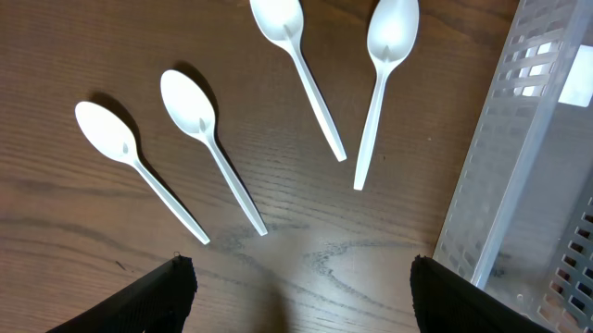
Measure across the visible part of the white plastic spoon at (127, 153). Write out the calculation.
Actual span ≈ 14.6 cm
Edge pixels: (78, 104), (196, 221)
Apparent span = sqrt((196 - 78)^2 + (221 - 104)^2) = 166 px
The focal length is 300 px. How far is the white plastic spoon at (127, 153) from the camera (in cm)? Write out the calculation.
Distance = focal length * actual span / apparent span = 300 * 14.6 / 166 = 26.4 cm
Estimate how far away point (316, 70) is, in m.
0.255
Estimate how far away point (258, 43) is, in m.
0.253
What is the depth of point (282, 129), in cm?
26.7
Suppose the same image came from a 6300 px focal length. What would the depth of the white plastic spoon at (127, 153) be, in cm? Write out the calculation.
Distance = focal length * actual span / apparent span = 6300 * 14.6 / 166 = 554.1 cm
